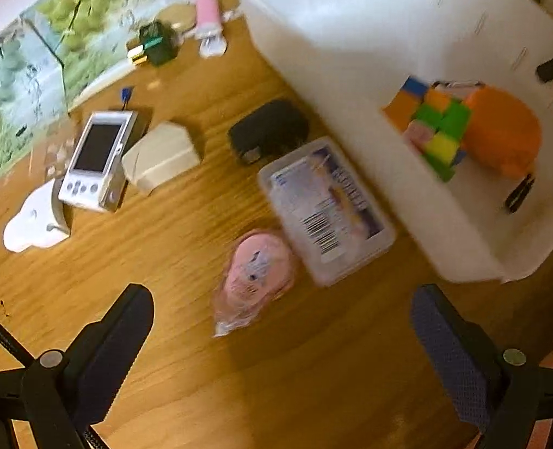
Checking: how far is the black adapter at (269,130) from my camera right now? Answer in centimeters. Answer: 24.0 cm
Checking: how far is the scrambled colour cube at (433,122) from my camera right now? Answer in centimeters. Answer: 19.3 cm
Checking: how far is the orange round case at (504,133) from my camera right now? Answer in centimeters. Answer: 19.4 cm
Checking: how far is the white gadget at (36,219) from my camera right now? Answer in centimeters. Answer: 24.4 cm
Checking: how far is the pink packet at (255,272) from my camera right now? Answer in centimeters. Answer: 21.6 cm
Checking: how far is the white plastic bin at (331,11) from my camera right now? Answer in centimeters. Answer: 30.1 cm
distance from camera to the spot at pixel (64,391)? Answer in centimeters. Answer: 6.1 cm
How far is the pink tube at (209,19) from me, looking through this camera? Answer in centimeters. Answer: 28.4 cm
